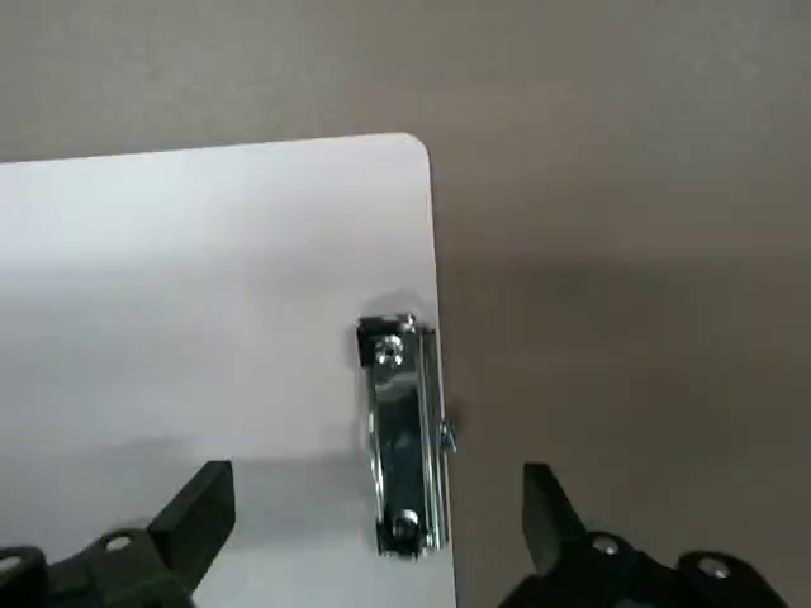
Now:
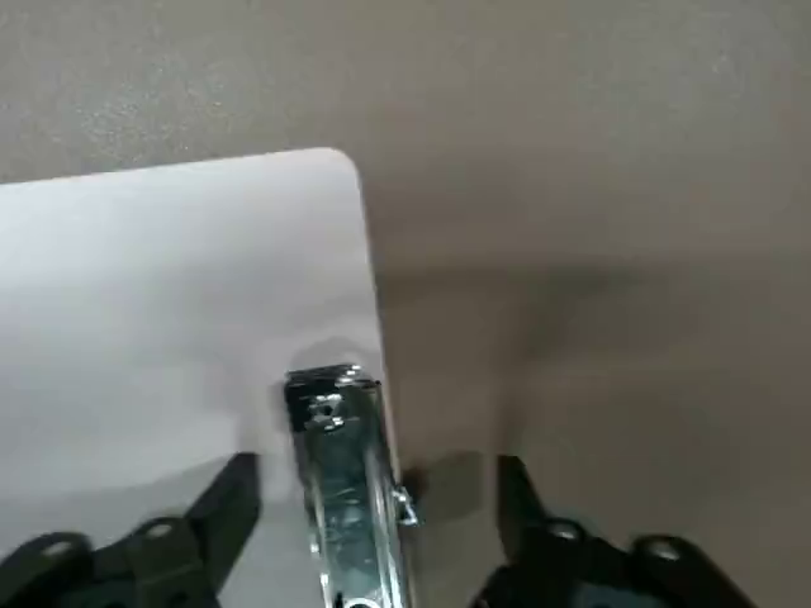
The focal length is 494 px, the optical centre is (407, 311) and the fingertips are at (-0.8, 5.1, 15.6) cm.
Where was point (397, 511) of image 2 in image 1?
[441, 441]
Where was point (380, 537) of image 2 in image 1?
[425, 460]
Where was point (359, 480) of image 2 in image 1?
[412, 410]
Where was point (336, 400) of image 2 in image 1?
[397, 343]
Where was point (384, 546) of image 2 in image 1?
[428, 467]
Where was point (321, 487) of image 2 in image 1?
[379, 416]
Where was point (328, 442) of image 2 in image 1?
[389, 378]
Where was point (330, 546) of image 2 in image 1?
[383, 466]
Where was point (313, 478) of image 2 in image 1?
[374, 408]
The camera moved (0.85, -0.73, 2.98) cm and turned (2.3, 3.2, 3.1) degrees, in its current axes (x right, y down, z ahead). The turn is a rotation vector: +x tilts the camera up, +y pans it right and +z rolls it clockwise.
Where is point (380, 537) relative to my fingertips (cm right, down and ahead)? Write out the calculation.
Same point in image 1: (425, 460)
Lens distortion: small
Without the rotation = (425, 460) rotated by (-2.3, -3.2, -3.1) degrees = (406, 481)
Shift in y = 481 − 537 = -56 px
Pixels from centre = 481 − 311 = 170 px
Depth = (focal length × move down − pixels from centre × move ahead) ÷ shift = (494 × (-0.73) − 170 × 2.98) ÷ (-56) = (-360.62 − 506.6) ÷ (-56) = -867.22 ÷ (-56) = 15.5 cm
Right of the camera = (x − centre x) × depth ÷ focal length = (380 − 407) × 15.5 ÷ 494 = -0.8 cm
Down from the camera = (y − centre y) × depth ÷ focal length = (537 − 311) × 15.5 ÷ 494 = 7.1 cm
Offset = (right, down, depth) − fingertips = (-0.8, 7.1, 15.5) − (-0.8, 5.1, 15.6) = (0.0, 2.0, -0.1) cm
Between the fingers? no
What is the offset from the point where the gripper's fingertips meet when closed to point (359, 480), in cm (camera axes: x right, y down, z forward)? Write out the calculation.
Same point in image 1: (412, 410)
Lens distortion: small
Without the rotation = (412, 410) rotated by (-2.3, -3.2, -3.1) degrees = (390, 431)
Shift in y = 431 − 480 = -49 px
Pixels from centre = 431 − 311 = 120 px
Depth = (focal length × move down − pixels from centre × move ahead) ÷ shift = (494 × (-0.73) − 120 × 2.98) ÷ (-49) = (-360.62 − 357.6) ÷ (-49) = -718.22 ÷ (-49) = 14.7 cm
Right of the camera = (x − centre x) × depth ÷ focal length = (359 − 407) × 14.7 ÷ 494 = -1.4 cm
Down from the camera = (y − centre y) × depth ÷ focal length = (480 − 311) × 14.7 ÷ 494 = 5.0 cm
Offset = (right, down, depth) − fingertips = (-1.4, 5.0, 14.7) − (-0.8, 5.1, 15.6) = (-0.6, -0.1, -0.9) cm
Between the fingers? yes
